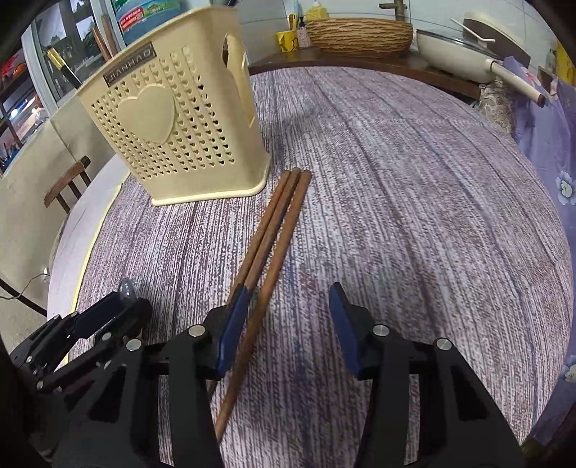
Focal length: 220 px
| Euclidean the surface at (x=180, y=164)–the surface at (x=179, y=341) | 14.7 cm |
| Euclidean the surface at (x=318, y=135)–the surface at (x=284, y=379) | 23.2 cm |
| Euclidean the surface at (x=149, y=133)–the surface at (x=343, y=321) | 18.1 cm |
